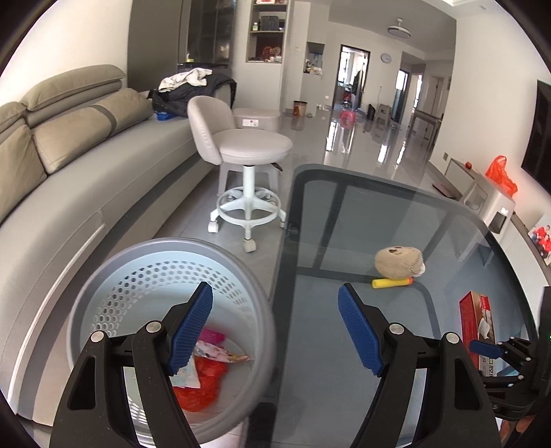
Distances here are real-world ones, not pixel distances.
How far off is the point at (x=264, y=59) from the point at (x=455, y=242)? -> 2340 mm
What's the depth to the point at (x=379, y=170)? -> 2011 mm
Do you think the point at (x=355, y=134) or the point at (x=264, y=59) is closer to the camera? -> The point at (x=264, y=59)
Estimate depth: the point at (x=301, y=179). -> 488 mm
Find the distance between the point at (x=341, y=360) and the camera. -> 195 mm
